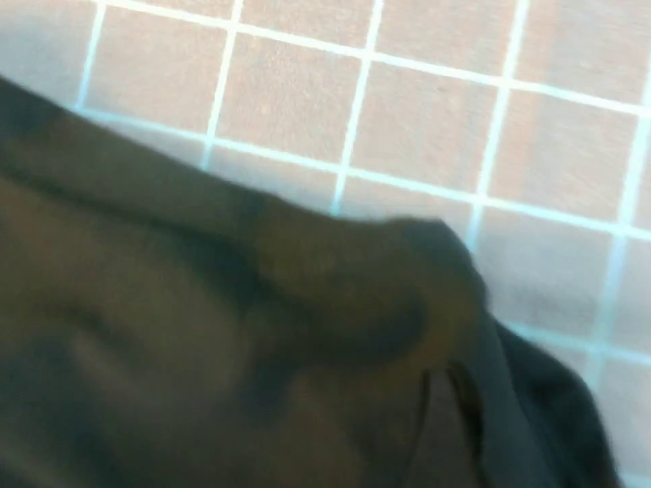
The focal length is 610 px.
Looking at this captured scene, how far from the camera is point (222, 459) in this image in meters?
0.211

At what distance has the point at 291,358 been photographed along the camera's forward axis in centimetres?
21.0

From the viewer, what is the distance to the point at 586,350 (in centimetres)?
20.3

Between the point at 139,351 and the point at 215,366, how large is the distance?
0.027m

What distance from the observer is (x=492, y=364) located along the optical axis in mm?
201

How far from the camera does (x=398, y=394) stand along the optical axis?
0.679 ft

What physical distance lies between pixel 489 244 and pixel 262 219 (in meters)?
0.077

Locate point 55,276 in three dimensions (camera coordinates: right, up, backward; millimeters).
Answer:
(-94, -11, -217)

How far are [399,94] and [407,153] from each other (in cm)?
2.0

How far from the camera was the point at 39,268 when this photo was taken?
21.7 centimetres

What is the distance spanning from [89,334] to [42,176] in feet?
0.187

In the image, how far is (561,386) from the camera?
0.205m

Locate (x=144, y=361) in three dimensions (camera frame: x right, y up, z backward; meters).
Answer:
(-0.062, -0.040, -0.213)

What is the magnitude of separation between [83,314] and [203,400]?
51 millimetres

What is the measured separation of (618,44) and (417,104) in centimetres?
6.9

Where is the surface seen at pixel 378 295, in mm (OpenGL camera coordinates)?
(18, -18, -208)

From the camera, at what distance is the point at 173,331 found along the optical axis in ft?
0.696

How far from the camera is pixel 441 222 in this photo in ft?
0.678
